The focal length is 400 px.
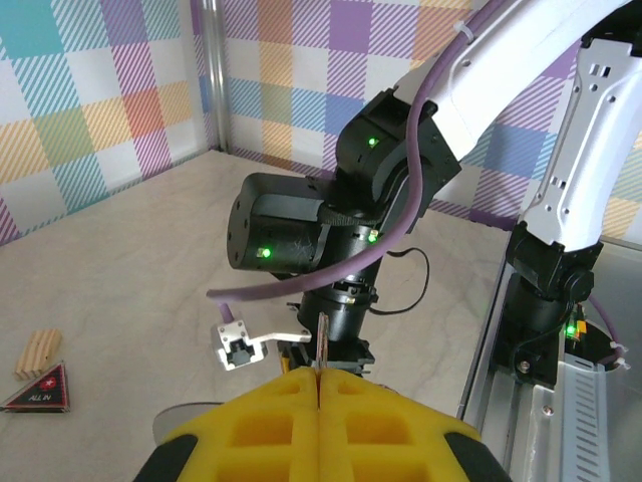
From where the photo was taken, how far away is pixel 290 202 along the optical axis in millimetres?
265

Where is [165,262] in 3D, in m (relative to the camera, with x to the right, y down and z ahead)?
(-0.231, 0.031, 0.603)

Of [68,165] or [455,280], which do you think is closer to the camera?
[455,280]

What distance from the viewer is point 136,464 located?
0.35m

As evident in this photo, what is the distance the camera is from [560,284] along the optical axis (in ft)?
1.39

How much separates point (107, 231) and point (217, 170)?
0.30 m

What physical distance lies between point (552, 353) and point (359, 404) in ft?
1.61

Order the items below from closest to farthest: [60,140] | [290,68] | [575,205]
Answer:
[575,205] → [60,140] → [290,68]

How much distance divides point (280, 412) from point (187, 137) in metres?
0.97

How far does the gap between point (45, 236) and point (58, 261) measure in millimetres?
91

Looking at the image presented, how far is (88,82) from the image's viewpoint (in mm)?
706

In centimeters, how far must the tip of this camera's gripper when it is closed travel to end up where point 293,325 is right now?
23.3

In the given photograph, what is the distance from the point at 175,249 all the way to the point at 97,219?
0.613 feet

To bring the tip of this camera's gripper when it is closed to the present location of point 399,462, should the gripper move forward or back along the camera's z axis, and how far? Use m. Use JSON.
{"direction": "back", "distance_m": 0.034}

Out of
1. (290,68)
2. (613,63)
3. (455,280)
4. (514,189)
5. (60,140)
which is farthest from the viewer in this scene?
(290,68)

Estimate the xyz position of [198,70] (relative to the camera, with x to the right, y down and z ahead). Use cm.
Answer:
(-27.6, -40.4, 92.2)

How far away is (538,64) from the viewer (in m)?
0.26

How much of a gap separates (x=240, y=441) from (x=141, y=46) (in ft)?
2.92

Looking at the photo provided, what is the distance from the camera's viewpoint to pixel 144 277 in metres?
0.57

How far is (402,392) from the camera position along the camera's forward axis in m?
0.43

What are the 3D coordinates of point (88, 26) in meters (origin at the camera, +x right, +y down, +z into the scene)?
(-0.394, -0.375, 0.677)

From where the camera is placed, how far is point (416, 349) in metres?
0.48

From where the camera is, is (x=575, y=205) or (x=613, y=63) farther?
(x=575, y=205)

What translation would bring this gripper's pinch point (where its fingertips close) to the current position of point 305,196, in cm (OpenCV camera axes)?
(-0.7, -6.6, 17.4)

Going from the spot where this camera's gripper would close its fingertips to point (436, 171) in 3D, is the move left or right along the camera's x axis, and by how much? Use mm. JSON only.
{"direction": "right", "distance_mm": 81}

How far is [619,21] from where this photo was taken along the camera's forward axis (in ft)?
1.05

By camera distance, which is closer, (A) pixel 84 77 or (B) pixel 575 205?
(B) pixel 575 205
